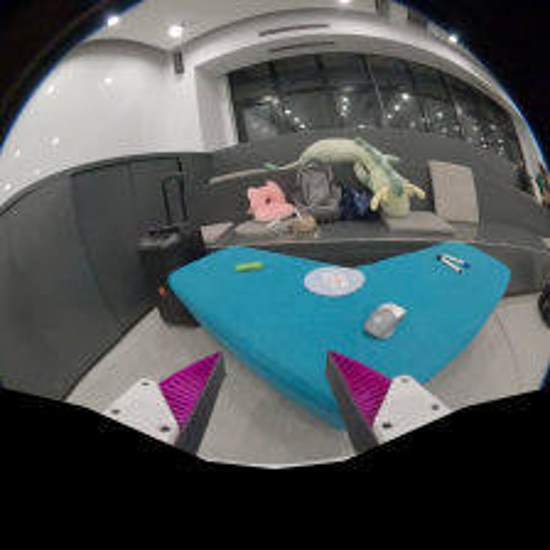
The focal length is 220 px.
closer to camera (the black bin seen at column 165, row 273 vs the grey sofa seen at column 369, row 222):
the black bin
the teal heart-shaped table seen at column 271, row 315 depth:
57.0 centimetres
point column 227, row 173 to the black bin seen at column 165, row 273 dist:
155.6 centimetres
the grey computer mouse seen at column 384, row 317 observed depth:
42.9 centimetres
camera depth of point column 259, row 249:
118.1 centimetres
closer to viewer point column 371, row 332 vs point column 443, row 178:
point column 371, row 332
